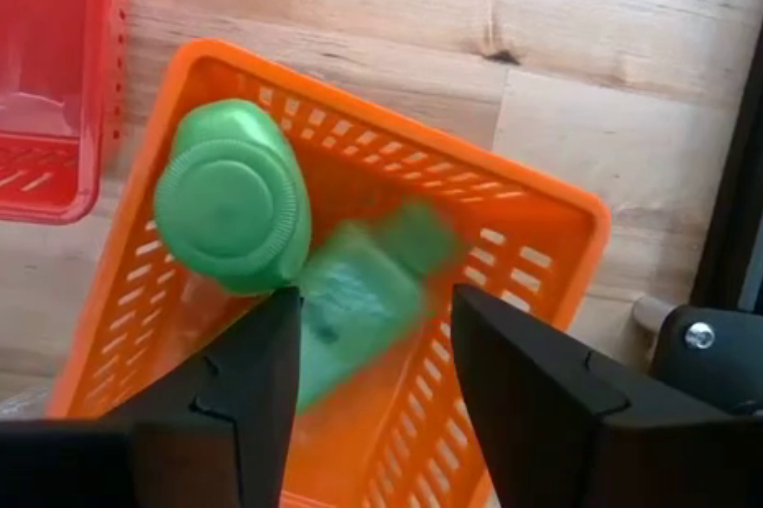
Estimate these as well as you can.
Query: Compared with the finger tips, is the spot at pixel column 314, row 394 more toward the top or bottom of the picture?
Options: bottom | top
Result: bottom
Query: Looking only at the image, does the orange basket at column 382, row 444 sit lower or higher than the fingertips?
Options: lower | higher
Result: lower
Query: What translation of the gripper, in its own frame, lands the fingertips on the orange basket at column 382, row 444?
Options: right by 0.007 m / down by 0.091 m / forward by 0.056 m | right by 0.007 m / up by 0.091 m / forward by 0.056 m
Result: right by 0.007 m / down by 0.091 m / forward by 0.056 m
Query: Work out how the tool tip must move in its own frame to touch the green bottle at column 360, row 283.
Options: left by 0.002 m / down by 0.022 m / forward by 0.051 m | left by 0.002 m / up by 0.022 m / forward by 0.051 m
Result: left by 0.002 m / down by 0.022 m / forward by 0.051 m
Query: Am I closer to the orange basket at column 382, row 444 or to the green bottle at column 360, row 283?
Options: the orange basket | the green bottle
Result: the green bottle
